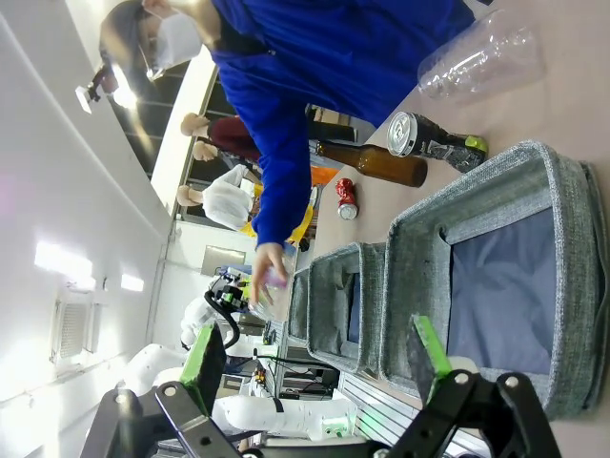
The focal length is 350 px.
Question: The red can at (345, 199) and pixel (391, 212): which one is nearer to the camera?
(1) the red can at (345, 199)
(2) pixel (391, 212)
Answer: (2) pixel (391, 212)

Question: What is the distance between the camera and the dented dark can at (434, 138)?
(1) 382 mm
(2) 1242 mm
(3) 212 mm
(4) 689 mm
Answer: (1) 382 mm

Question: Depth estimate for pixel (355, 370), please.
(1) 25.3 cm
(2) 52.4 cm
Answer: (2) 52.4 cm

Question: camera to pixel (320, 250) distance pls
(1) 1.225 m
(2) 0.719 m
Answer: (1) 1.225 m

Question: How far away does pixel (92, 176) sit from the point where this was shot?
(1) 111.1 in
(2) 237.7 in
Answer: (1) 111.1 in

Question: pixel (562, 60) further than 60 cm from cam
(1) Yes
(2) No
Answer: (2) No

